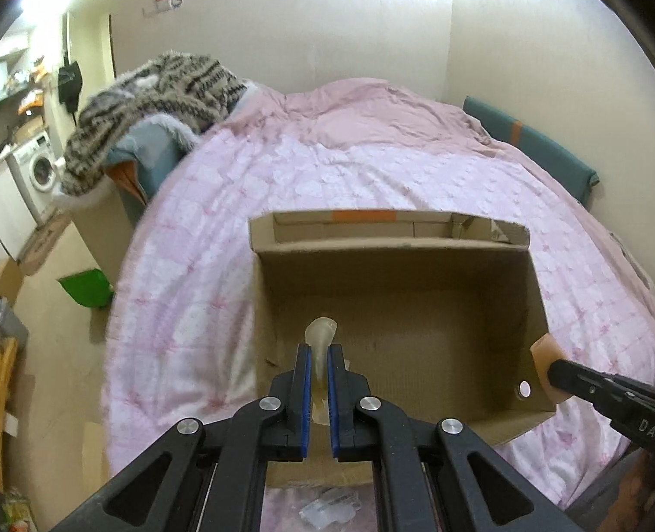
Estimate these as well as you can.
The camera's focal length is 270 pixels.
**Question:** which one is more distant the spot at (387,102) or the spot at (249,346)
Answer in a sentence.
**Answer:** The spot at (387,102) is more distant.

**Question:** camera to the spot at (102,177) distance pls
Give it in centimeters. Roughly is fine. Tell me briefly.
**Answer:** Looks like 45 cm.

**Question:** Depth to the spot at (167,346), please. Give it in centimeters. Roughly is fine. Tell me briefly.
**Answer:** About 28 cm from the camera.

**Question:** Quick sanity check: the spot at (516,417) more than 40 cm out from the camera?
**Answer:** no

**Question:** Is it the case that the spot at (340,444) is closer to the camera than the spot at (503,109)?
**Answer:** yes

